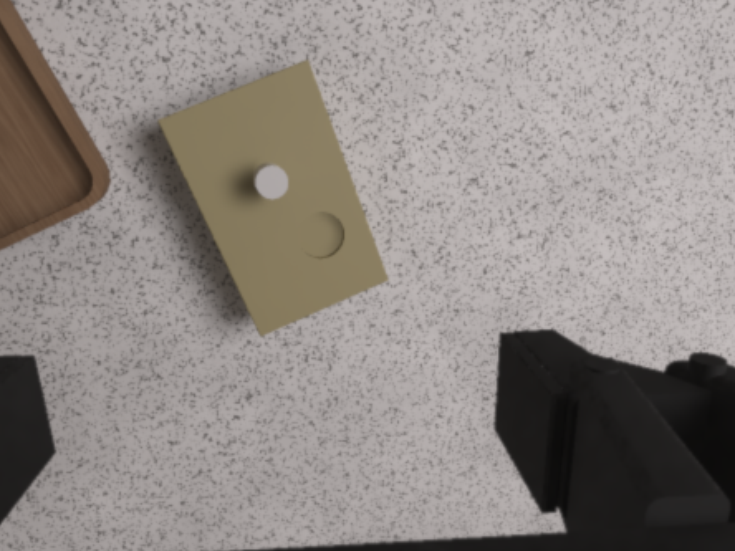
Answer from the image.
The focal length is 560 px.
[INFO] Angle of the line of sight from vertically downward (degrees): 22 degrees
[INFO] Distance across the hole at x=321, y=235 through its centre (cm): 2 cm
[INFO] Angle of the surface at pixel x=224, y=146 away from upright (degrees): 90 degrees
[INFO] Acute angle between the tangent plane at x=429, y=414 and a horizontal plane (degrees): 0 degrees
